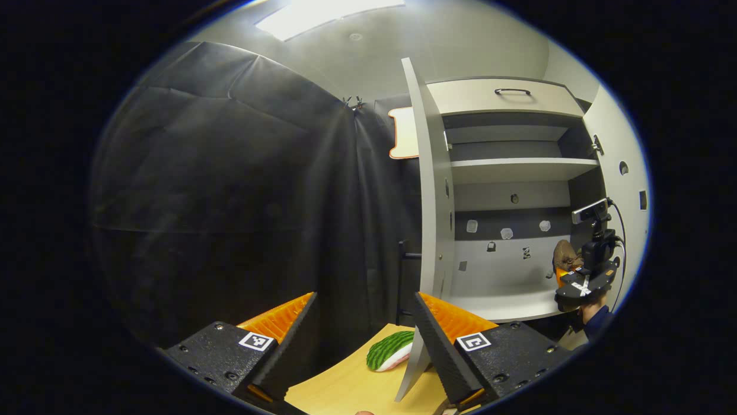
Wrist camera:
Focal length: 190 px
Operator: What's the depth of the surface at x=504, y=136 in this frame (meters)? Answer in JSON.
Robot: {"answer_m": 0.498}
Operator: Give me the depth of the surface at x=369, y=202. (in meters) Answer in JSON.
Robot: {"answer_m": 0.897}
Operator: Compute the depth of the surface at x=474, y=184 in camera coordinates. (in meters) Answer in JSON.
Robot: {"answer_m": 0.608}
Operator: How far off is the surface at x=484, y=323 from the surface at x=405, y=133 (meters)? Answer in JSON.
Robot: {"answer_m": 0.883}
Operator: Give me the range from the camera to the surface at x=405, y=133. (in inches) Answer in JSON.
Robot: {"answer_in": 32.2}
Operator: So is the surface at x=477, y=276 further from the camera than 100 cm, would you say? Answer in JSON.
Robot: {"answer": false}
